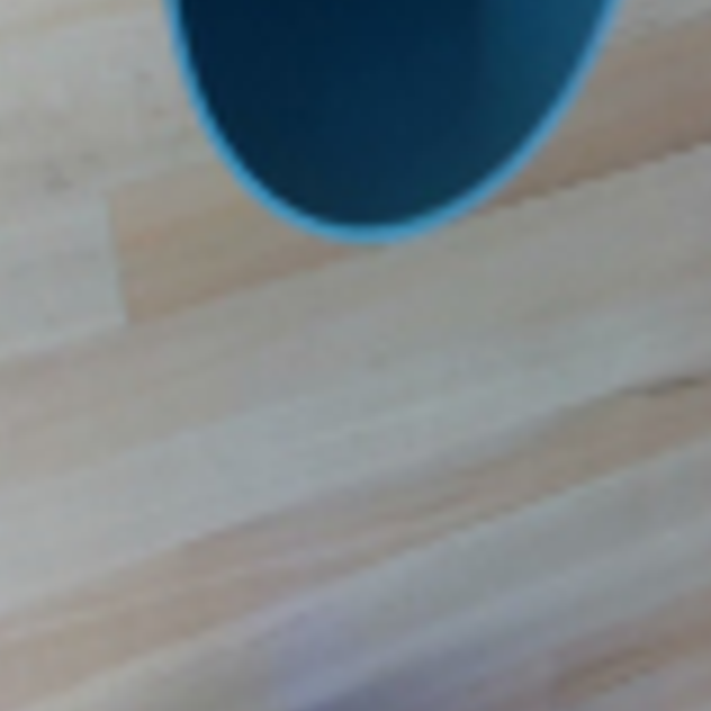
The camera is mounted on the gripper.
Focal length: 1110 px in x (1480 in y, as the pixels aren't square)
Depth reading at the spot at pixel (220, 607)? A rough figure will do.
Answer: 0.40 metres
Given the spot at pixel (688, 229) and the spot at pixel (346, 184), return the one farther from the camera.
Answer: The spot at pixel (688, 229)
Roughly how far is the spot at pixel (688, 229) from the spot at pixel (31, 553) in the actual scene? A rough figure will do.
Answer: 0.23 metres
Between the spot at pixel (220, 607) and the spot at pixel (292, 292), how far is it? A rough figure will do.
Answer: 0.11 metres
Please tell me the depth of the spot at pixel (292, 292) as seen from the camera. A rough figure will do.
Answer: 0.33 metres
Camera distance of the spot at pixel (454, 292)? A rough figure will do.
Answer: 0.35 metres
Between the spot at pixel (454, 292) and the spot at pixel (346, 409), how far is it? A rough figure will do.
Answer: 0.05 metres
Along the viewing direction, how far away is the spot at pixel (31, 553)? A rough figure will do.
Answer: 0.35 metres
